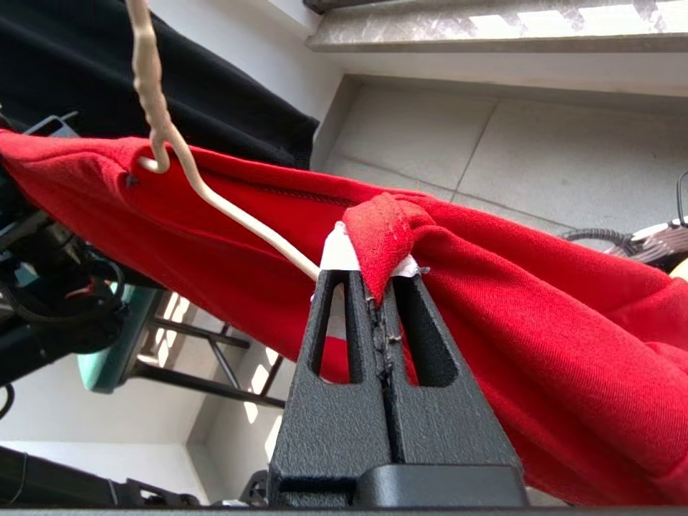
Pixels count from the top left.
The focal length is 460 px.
Tell which is farther away: the surface at x=572, y=137 or the surface at x=174, y=72.
surface at x=572, y=137
distance from camera to the surface at x=241, y=465? [m] Number only.
1.592
What depth would a depth sensor at the camera report for the surface at x=510, y=182? [m] Number only.
1.040
Give me the depth of the surface at x=271, y=424. [m] Number only.
1.535
I want the one farther from the camera, the surface at x=61, y=429 or the surface at x=67, y=31.
surface at x=61, y=429
Determine the distance from the surface at x=67, y=31 to the surface at x=174, y=72. [m] Number only.
0.129
What distance separates the surface at x=61, y=429 from the surface at x=241, y=465? [m] Number only.
0.609
